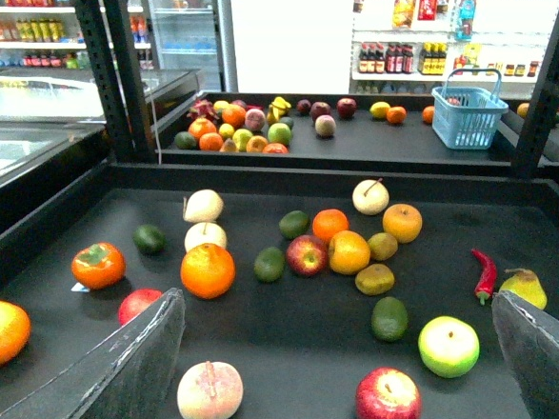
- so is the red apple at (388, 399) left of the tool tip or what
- nope
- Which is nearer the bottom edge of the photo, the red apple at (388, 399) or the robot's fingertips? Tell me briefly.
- The red apple at (388, 399) is closer to the bottom edge than the robot's fingertips.
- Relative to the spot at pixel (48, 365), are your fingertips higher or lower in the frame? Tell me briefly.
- In the frame, the fingertips appear higher than the spot at pixel (48, 365).
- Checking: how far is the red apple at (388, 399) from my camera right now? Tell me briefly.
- I'd estimate 18.0 inches.
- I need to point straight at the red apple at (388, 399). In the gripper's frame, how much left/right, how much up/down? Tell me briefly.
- Move 3.6 inches to the right and 13.7 inches down.
